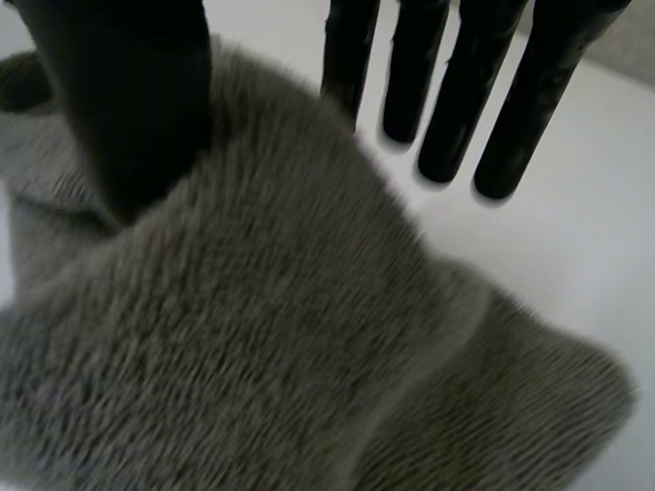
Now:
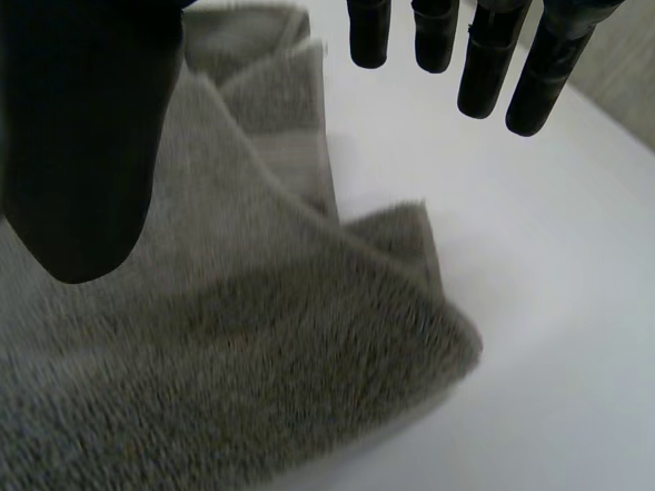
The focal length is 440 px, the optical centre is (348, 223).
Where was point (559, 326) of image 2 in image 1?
[517, 226]
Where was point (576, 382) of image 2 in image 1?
[544, 269]
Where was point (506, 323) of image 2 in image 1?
[468, 237]
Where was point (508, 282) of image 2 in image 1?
[461, 202]
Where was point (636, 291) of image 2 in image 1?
[579, 175]
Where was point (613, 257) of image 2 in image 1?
[551, 153]
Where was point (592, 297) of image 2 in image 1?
[540, 193]
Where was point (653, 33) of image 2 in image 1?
out of view
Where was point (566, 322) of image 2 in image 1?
[522, 221]
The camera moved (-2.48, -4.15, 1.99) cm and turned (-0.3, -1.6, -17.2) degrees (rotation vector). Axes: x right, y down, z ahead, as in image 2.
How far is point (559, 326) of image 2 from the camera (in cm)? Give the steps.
Same point in image 1: (517, 226)
Lens distortion: small
With the camera's turn undone = (517, 226) rotated by (0.3, 1.6, 17.2) degrees = (523, 276)
Disparity in y = 276 - 326 = -50 px
Pixels from centre = 276 - 223 = 53 px
Depth = (focal length · move down - pixels from centre · move ahead) / disparity = (440 · (-4.15) - 53 · 1.99) / (-50) = (-1826 - 105.47) / (-50) = -1931.47 / (-50) = 38.6 cm
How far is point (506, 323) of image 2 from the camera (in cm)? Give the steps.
Same point in image 1: (468, 237)
Lens distortion: small
With the camera's turn undone = (468, 237) rotated by (0.3, 1.6, 17.2) degrees = (472, 272)
Disparity in y = 272 - 323 = -51 px
Pixels from centre = 272 - 223 = 49 px
Depth = (focal length · move down - pixels from centre · move ahead) / disparity = (440 · (-4.15) - 49 · 1.99) / (-51) = (-1826 - 97.51) / (-51) = -1923.51 / (-51) = 37.7 cm
